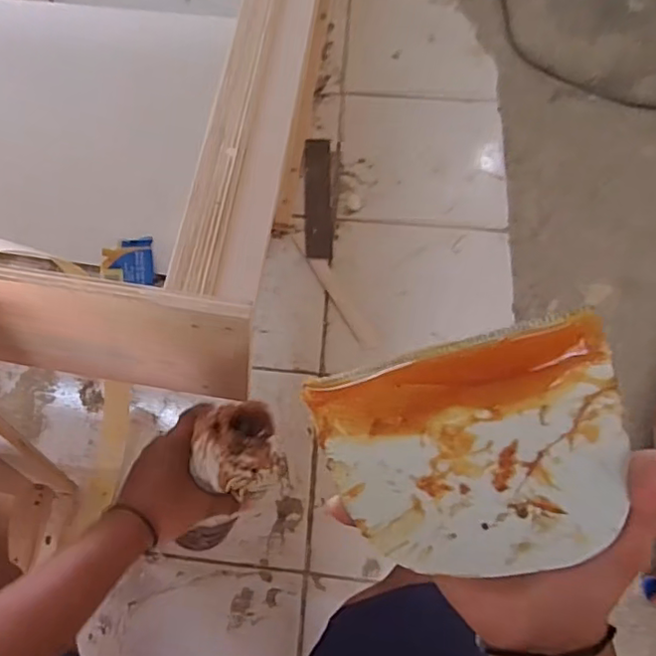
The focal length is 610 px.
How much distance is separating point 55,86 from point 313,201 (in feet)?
1.870

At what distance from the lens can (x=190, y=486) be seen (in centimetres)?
50.3

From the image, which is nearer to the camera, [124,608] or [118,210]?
[124,608]

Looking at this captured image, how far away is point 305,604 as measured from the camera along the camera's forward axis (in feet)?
2.590

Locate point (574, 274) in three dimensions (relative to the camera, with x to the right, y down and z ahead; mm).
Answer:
(400, -79, 1133)

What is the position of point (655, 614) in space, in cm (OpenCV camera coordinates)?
(41.7, 38.3, 85.0)

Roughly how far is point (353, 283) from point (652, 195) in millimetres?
572

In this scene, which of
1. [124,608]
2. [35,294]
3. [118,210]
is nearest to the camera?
[35,294]

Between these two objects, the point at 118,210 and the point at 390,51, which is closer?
the point at 118,210

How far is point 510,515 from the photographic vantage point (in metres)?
0.318

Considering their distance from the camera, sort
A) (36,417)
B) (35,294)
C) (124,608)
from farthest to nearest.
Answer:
(36,417)
(124,608)
(35,294)

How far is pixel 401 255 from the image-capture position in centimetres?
107.7

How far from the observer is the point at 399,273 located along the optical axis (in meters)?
1.047

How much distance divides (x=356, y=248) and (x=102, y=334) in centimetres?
57.3

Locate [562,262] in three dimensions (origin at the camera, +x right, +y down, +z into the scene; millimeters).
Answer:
(382, -100, 1138)

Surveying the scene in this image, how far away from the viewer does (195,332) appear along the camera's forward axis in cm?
56.6

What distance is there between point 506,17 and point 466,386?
131.6 cm

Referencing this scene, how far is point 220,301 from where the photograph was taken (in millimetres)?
544

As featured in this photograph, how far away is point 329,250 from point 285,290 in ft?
0.347

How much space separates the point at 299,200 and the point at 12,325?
62.4 cm

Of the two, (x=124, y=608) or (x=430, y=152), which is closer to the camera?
(x=124, y=608)

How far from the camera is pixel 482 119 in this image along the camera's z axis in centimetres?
128.3

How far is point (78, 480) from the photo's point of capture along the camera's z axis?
2.738 feet
